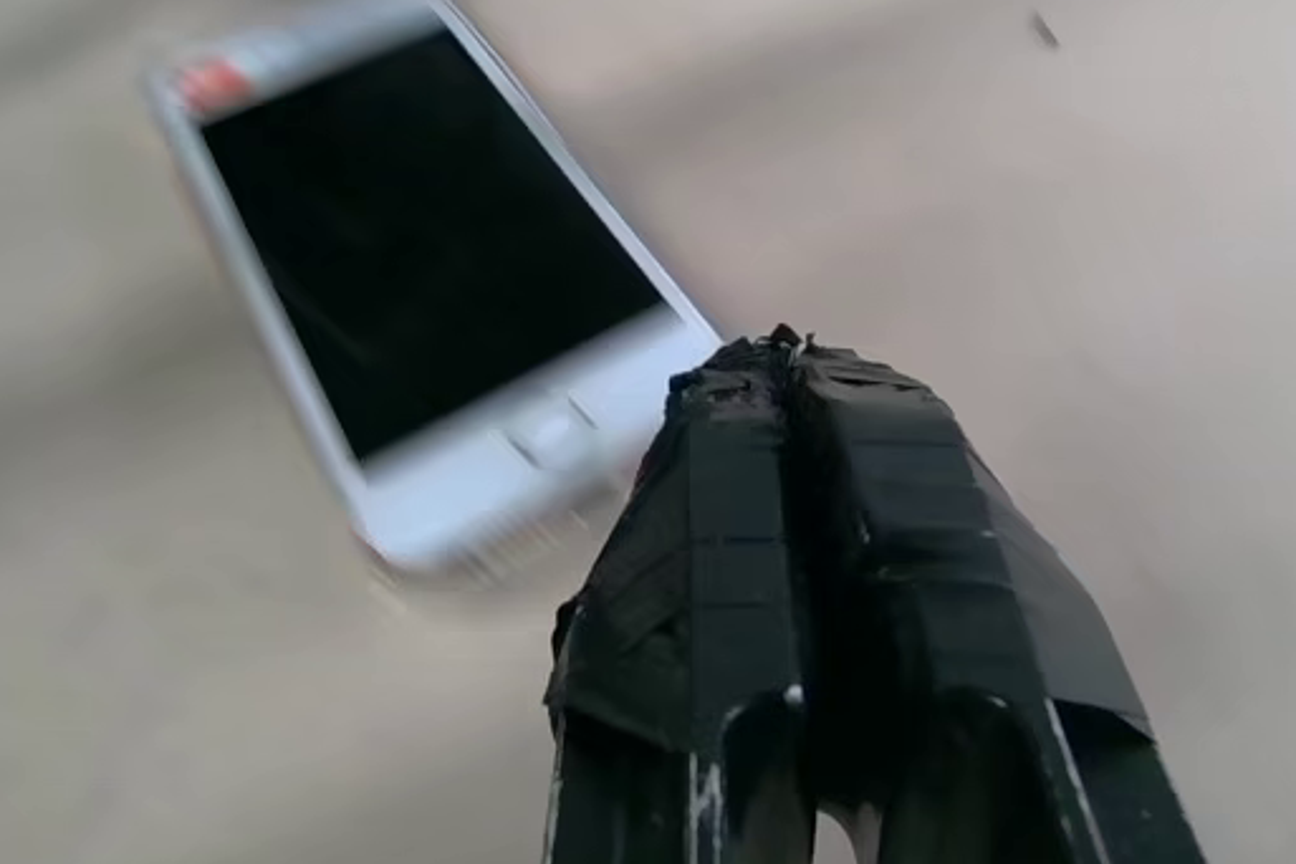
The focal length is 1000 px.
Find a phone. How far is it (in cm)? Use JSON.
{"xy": [425, 271], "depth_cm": 16.5}
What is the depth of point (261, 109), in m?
0.185
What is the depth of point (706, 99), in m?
0.188
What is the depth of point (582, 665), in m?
0.061
